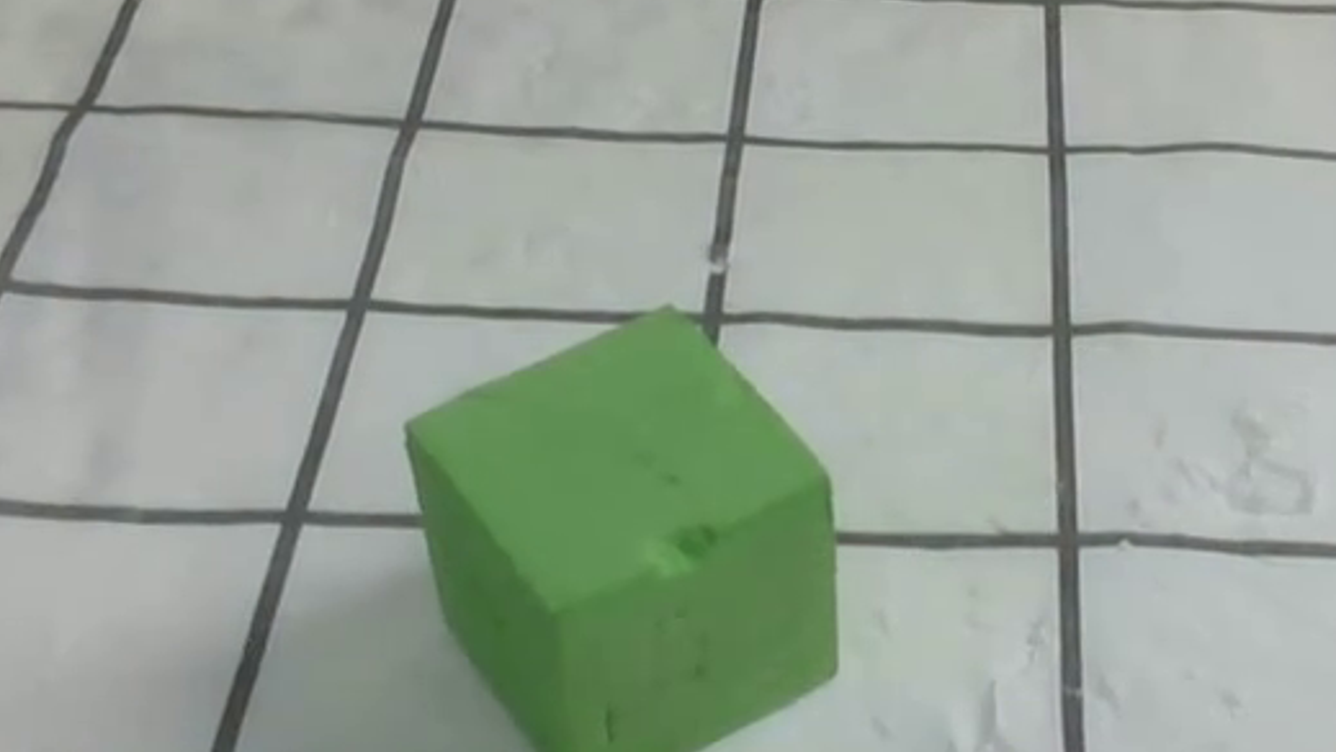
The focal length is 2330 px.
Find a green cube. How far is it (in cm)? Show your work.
Position in the image: (624, 485)
Edges: (538, 364), (733, 730)
Span in the image = √((733 − 538)² + (730 − 364)²) = 415 px
Physical span ≈ 4.7 cm
Distance = focal length × physical span ÷ span in the image = 2330 × 4.7 ÷ 415 = 26.4 cm
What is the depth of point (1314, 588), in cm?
28.7
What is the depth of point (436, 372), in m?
0.312
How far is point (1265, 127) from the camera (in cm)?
35.7
